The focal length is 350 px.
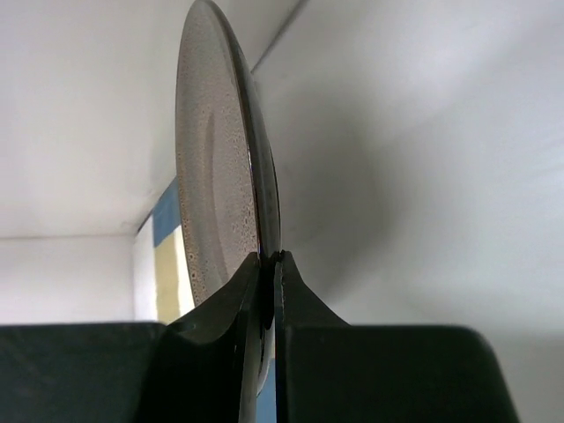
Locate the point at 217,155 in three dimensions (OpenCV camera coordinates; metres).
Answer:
(-0.046, -0.041, 0.242)

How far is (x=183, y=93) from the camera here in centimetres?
26.4

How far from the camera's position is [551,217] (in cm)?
13.5

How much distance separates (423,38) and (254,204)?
5.36 inches

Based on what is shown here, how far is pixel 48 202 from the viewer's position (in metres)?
0.68

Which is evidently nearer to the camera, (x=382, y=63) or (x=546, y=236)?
(x=546, y=236)

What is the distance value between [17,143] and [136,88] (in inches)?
8.21

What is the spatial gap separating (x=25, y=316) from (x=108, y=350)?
41.80 inches

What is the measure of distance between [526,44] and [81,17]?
32.6cm

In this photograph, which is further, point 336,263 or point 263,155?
point 336,263

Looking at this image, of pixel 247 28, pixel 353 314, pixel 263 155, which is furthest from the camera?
pixel 247 28

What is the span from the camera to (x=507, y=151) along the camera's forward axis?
0.489ft

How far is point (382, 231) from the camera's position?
207 millimetres

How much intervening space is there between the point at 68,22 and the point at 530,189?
0.36m

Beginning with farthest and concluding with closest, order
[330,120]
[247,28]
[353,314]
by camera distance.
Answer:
[247,28] > [330,120] > [353,314]

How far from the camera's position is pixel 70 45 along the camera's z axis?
12.59 inches

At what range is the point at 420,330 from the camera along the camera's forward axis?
3.3cm

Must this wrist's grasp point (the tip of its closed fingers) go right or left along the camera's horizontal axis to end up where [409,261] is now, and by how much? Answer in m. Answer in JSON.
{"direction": "right", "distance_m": 0.074}

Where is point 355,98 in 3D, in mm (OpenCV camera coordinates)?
(47, -76, 227)

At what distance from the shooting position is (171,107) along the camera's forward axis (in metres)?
0.43

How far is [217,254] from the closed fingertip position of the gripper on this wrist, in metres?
0.11

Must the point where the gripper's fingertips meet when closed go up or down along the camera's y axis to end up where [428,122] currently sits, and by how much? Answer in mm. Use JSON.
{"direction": "up", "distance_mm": 67}

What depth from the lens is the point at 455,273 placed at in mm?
169

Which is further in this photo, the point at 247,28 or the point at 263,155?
the point at 247,28

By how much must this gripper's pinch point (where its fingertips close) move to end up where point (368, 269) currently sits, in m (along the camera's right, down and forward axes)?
(0.058, 0.015, 0.068)

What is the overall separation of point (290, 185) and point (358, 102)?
0.09 meters

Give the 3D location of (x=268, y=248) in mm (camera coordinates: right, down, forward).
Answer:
(-6, 13, 127)
